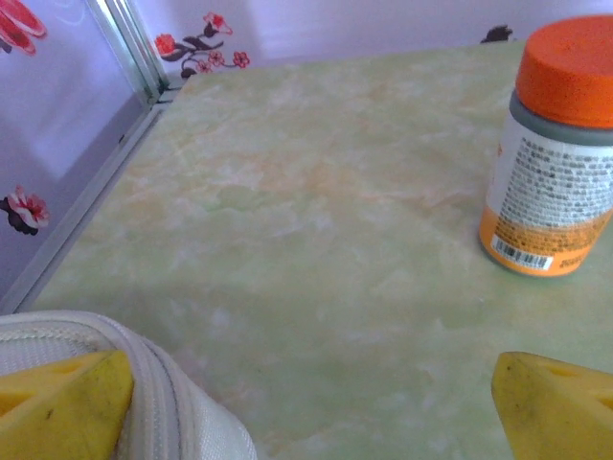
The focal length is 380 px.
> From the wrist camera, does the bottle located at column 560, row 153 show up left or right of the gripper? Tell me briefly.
Looks like right.
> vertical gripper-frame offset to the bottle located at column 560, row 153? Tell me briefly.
3.0 centimeters up in the wrist view.
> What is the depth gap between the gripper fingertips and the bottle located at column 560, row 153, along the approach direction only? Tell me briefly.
6.7 centimeters from the fingertips.
